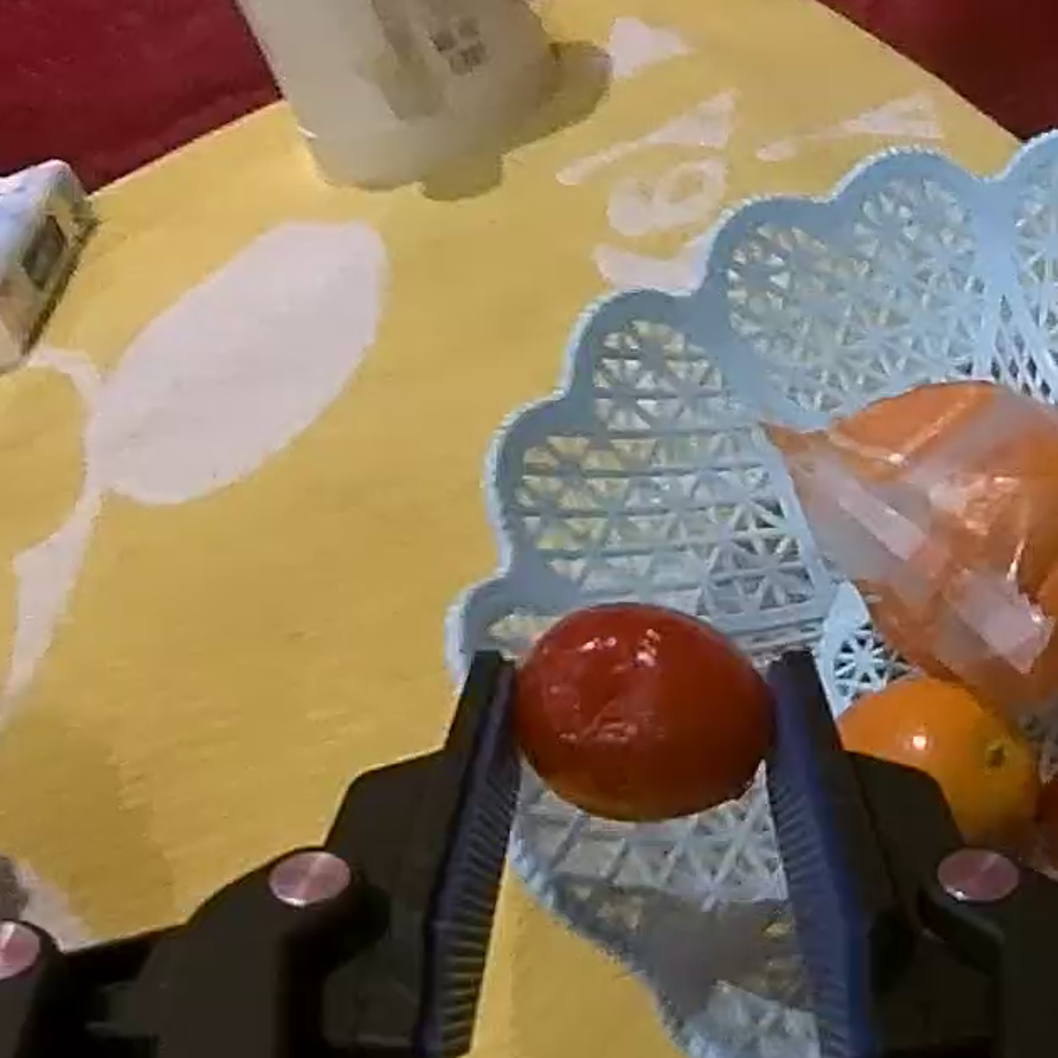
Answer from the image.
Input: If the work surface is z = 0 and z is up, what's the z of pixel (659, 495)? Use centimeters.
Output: 3.5cm
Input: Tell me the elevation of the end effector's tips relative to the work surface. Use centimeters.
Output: 7.3cm
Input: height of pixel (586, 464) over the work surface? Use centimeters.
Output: 4.9cm
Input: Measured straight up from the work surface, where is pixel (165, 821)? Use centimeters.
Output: 0.0cm
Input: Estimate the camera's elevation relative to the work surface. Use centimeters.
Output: 18.5cm
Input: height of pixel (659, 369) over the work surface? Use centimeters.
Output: 4.7cm
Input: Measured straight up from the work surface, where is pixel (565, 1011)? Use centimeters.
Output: 0.0cm
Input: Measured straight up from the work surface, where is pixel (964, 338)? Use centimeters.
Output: 2.0cm
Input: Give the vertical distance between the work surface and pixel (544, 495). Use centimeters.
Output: 5.3cm
